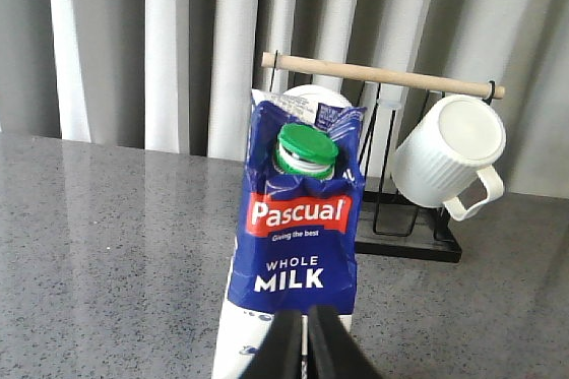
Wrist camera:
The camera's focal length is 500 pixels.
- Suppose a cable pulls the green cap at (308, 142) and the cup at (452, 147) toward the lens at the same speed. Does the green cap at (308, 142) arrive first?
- yes
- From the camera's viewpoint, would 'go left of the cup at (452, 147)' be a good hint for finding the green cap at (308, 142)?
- yes
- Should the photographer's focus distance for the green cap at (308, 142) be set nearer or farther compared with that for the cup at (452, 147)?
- nearer
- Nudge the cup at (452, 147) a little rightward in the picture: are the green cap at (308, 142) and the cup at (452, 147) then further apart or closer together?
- further apart
